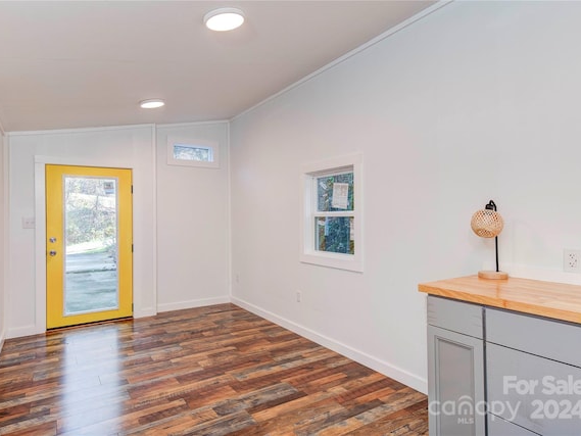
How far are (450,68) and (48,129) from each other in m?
4.12

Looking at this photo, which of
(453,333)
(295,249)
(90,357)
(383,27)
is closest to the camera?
(453,333)

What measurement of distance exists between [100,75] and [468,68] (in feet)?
8.56

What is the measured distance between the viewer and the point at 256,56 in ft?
10.0

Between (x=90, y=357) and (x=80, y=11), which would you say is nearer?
(x=80, y=11)

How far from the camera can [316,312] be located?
3.81m

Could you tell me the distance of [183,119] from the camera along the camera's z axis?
4.91 meters

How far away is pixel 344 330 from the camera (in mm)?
3436

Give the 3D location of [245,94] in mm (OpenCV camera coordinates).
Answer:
(-501, -1370, 4157)

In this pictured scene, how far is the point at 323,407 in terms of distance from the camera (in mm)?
2516

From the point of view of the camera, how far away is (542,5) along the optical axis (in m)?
2.05

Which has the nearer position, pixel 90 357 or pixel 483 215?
pixel 483 215

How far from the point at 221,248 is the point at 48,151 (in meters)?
2.46

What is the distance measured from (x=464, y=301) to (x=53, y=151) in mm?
4476

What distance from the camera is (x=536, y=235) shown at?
209 cm

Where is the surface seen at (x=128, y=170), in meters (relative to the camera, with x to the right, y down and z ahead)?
(-2.07, -0.61, 4.74)

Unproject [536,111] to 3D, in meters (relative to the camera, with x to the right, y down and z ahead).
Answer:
(1.34, -0.58, 2.08)

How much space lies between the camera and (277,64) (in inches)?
131

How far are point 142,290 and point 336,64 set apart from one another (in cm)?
356

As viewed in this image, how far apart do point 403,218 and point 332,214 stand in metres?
0.95

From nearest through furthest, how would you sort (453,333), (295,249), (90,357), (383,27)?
(453,333)
(383,27)
(90,357)
(295,249)

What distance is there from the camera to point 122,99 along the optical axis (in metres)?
3.52
